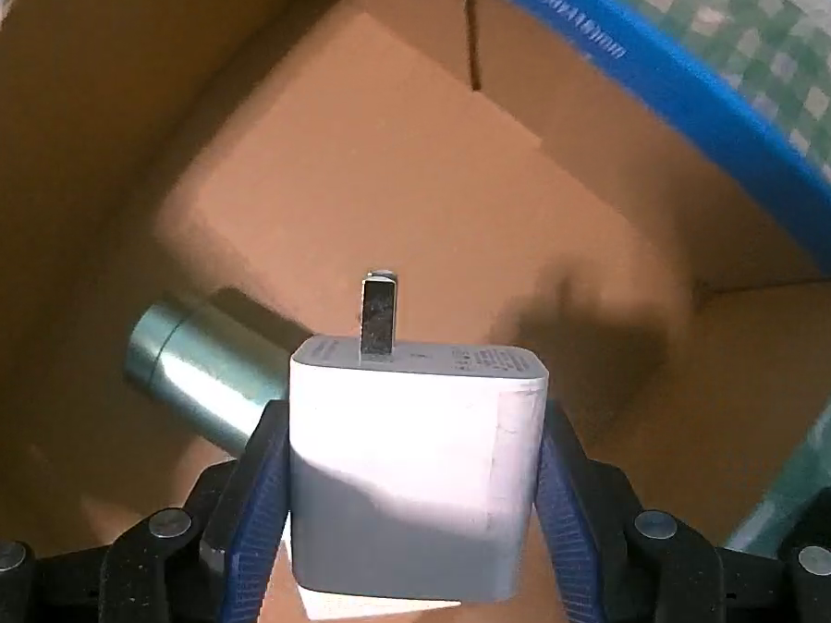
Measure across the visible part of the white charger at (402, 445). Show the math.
Real size ≈ 4.7 cm
Edges: (291, 446), (542, 444)
Apparent size = √((542 − 291)² + (446 − 444)²) = 251 px
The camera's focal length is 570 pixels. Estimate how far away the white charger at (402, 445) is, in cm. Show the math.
Distance = focal length × real size ÷ apparent size = 570 × 4.7 ÷ 251 = 10.7 cm
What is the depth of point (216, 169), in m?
0.232
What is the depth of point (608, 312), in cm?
21.2
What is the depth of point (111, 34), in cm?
16.7
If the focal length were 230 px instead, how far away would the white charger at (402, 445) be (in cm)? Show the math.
Distance = focal length × real size ÷ apparent size = 230 × 4.7 ÷ 251 = 4.3 cm
